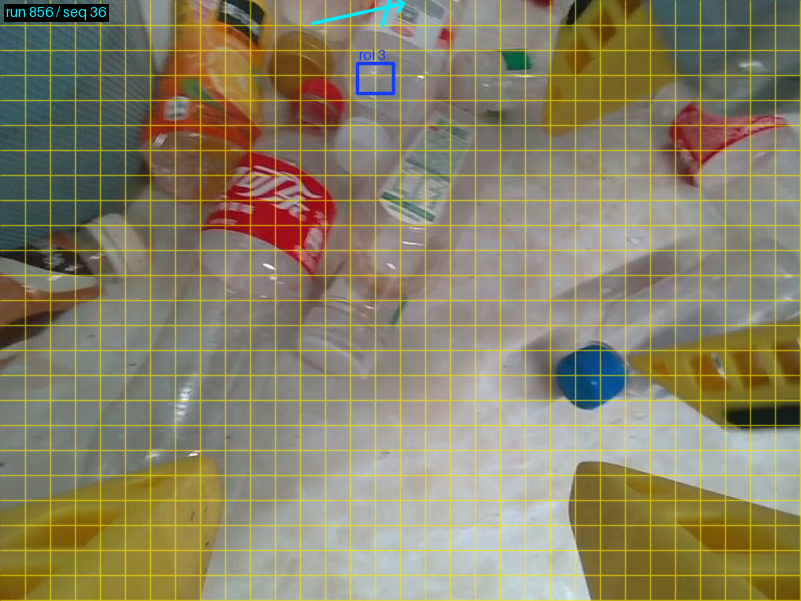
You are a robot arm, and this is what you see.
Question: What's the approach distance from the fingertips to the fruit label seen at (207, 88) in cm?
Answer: 20.5 cm along the approach axis.

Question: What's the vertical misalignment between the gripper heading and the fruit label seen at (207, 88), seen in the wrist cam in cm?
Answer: Go 6.2 cm up.

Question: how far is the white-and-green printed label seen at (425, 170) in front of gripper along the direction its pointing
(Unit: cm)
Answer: About 19.3 cm, forward only.

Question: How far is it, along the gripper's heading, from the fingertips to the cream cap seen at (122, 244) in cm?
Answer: Around 16.1 cm to go.

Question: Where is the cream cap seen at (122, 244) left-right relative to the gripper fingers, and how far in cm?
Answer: It comes to 13.6 cm left.

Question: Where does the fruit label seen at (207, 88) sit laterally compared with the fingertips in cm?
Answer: Best guess: 9.8 cm left.

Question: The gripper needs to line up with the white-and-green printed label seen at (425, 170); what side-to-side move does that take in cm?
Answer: Best guess: 1.5 cm right.

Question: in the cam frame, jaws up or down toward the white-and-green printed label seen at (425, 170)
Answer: The gripper should go up.

